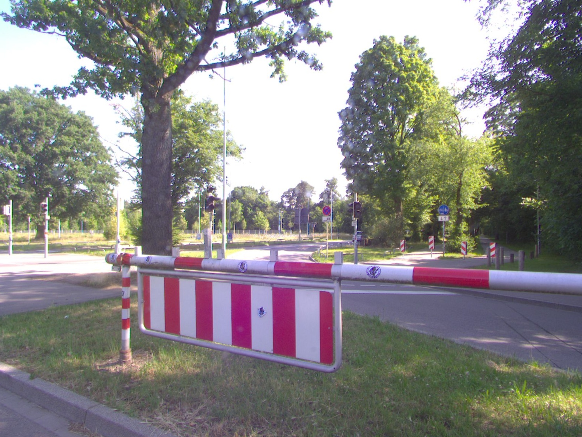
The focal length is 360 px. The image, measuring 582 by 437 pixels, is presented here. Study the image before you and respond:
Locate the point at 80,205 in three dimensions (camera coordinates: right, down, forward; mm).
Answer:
(-28101, -1707, 46810)

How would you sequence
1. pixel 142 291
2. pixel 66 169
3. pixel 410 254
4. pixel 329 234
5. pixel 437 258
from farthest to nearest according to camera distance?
pixel 329 234, pixel 66 169, pixel 410 254, pixel 437 258, pixel 142 291

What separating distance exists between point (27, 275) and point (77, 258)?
33.6ft

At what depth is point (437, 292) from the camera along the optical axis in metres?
10.6

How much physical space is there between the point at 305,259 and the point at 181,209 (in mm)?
12352

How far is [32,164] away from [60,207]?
5873mm

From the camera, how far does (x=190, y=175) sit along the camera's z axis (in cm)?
2770

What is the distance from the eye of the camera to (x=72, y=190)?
151 feet

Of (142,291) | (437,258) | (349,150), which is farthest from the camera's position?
(349,150)

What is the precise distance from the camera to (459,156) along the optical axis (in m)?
22.5

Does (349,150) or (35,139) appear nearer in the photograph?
(349,150)

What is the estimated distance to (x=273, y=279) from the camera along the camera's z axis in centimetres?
1176

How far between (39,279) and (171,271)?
3.90 m

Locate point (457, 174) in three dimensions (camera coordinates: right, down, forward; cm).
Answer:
(1119, -286, 2455)

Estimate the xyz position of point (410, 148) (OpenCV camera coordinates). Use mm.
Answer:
(9178, -5203, 27925)

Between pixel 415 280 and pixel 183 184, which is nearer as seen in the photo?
pixel 415 280

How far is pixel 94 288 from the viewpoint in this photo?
8.69 metres

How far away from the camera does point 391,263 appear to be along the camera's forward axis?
19.6 m

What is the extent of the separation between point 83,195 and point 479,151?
50723 mm

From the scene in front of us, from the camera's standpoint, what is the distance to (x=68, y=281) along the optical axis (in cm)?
1006

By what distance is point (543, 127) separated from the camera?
10.6m

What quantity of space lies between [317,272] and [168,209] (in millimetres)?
7047

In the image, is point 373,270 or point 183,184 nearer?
point 373,270
